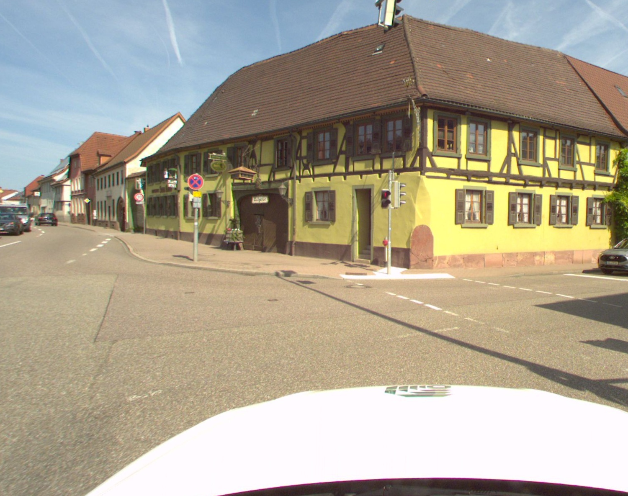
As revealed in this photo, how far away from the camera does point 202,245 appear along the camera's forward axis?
26137 millimetres

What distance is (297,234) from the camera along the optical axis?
74.5 feet

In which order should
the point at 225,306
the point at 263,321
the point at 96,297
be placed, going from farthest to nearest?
the point at 96,297 > the point at 225,306 > the point at 263,321

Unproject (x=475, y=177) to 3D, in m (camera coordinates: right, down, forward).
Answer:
(6.58, -2.82, 15.43)

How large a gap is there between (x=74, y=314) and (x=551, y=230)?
1710 cm

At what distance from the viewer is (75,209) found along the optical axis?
67035 mm

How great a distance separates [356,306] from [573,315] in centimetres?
420

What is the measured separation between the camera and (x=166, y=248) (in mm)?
23899

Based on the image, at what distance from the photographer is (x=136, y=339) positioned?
6221mm

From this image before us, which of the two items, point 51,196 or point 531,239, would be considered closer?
point 531,239

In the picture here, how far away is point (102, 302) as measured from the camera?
358 inches

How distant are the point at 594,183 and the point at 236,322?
18.2 m

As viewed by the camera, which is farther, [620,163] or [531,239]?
[620,163]

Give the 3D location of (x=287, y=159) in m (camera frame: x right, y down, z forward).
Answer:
(-1.14, -4.42, 21.20)

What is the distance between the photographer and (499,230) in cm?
1609

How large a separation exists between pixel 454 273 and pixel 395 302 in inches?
262

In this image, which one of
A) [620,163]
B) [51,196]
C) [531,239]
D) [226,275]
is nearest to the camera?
[226,275]

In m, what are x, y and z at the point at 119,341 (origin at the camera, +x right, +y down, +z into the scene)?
(-2.42, 1.19, 6.13)

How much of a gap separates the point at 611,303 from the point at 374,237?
10.0 meters

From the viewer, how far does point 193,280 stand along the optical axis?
500 inches

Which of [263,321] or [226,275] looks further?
[226,275]

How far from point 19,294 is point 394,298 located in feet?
25.4

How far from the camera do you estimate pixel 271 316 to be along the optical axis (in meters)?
7.44
